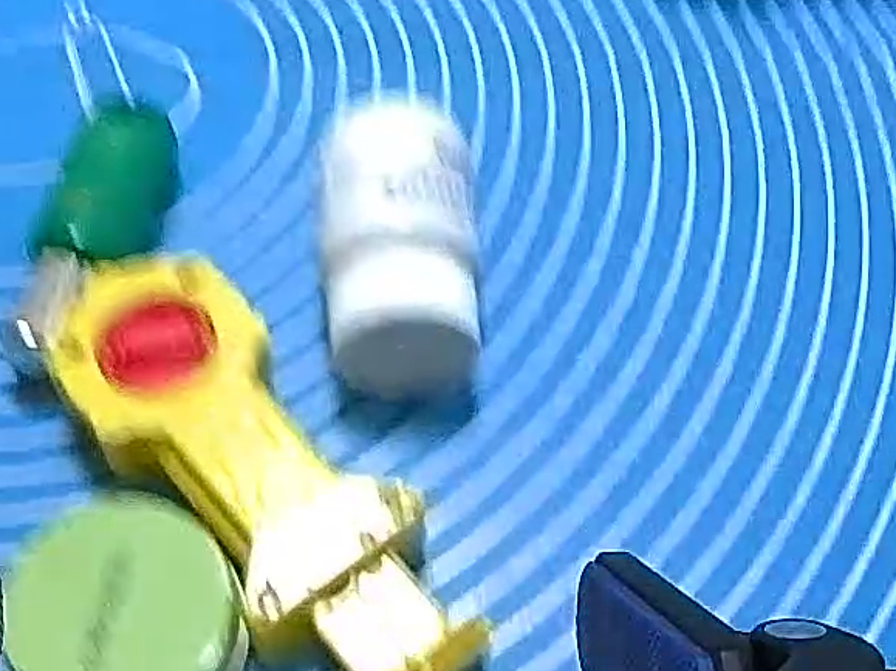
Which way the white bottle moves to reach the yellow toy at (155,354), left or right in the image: left.
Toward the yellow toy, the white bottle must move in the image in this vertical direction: down.
